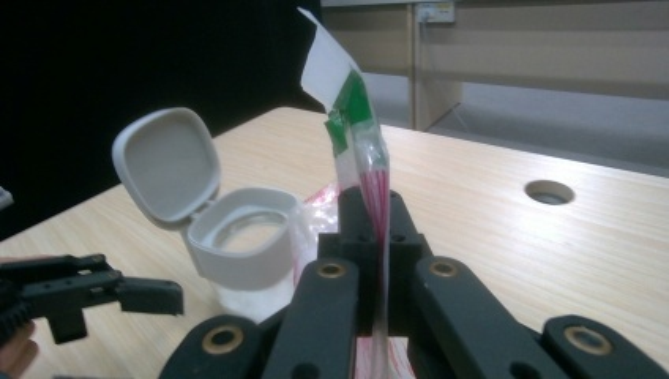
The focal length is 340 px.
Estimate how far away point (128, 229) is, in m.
0.44
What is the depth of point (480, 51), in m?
1.51
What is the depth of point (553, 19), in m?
1.29
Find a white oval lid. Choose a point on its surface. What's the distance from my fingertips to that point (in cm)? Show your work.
Where the fingertips would meet: at (360, 209), depth ≈ 11.2 cm
White oval lid: at (163, 153), depth ≈ 24.2 cm
Ahead = object depth - fingertip depth = 24.2 - 11.2 = 13.0 cm
Right of the fingertips ≈ -12.9 cm
Down from the fingertips ≈ -3.2 cm
Distance = √(ahead² + right² + down²) = √(13.0² + (-12.9)² + (-3.2)²) = 18.6 cm
